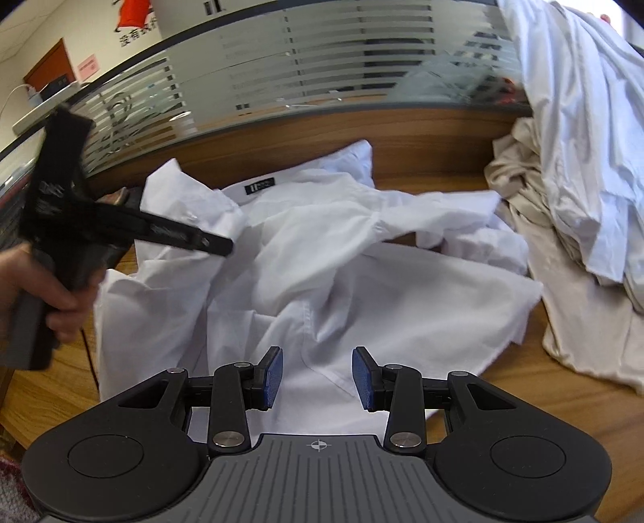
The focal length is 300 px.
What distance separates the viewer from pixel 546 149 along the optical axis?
28.3cm

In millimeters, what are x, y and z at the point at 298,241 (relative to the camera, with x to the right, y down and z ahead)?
(-28, -39, 302)

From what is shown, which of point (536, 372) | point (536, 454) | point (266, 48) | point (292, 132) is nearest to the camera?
point (536, 454)

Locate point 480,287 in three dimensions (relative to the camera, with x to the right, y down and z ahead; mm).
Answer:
(152, 7, 266)

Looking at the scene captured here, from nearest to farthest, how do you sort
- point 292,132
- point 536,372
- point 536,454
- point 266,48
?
point 536,454 → point 536,372 → point 266,48 → point 292,132

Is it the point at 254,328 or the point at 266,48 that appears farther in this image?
the point at 266,48

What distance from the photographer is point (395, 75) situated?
398 millimetres

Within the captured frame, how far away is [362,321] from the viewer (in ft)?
0.95

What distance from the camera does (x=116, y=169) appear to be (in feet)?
1.77

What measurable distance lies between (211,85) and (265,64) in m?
0.11

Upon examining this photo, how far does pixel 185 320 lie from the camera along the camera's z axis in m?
0.26

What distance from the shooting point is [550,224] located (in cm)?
32.7

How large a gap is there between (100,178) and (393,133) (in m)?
0.68

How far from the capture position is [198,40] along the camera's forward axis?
36.8 cm

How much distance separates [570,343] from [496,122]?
0.39 metres

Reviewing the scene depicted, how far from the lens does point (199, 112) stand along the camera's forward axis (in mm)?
472

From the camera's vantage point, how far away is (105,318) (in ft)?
0.67

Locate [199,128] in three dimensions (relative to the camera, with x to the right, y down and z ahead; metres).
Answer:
(-0.250, -0.297, 0.497)

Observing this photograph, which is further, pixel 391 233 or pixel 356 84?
pixel 356 84

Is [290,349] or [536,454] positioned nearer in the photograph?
[536,454]

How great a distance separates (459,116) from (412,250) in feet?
1.00

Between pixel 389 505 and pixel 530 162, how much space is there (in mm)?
493

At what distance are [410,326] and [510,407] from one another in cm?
20.6
